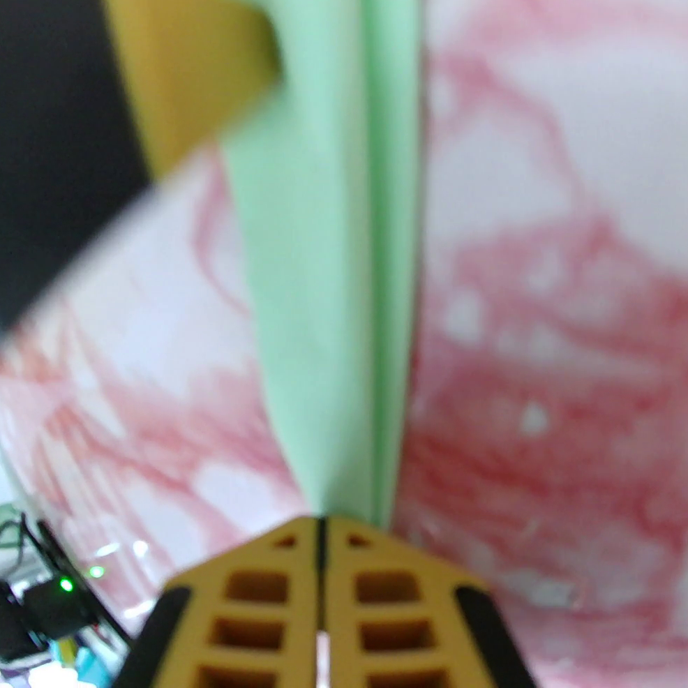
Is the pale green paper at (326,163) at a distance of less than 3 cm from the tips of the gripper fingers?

No

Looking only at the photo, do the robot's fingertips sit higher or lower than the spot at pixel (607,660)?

Higher

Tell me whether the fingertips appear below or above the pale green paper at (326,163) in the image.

Below

